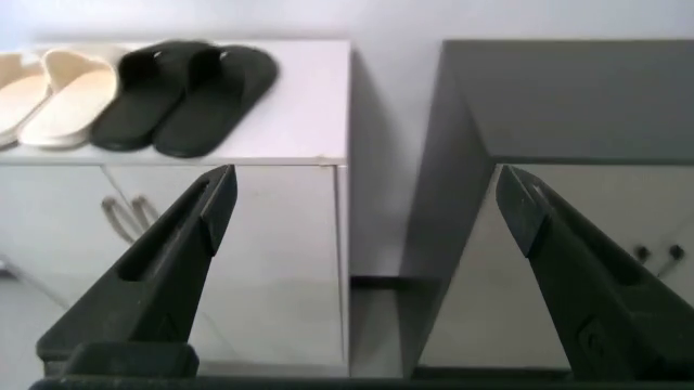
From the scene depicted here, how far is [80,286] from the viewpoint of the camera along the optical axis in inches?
21.60

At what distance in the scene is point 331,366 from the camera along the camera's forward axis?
828 millimetres

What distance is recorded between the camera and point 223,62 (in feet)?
1.48

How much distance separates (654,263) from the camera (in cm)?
46.0

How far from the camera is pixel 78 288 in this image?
0.56 metres

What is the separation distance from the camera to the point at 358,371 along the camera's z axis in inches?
33.27

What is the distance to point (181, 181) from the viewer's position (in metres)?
0.37
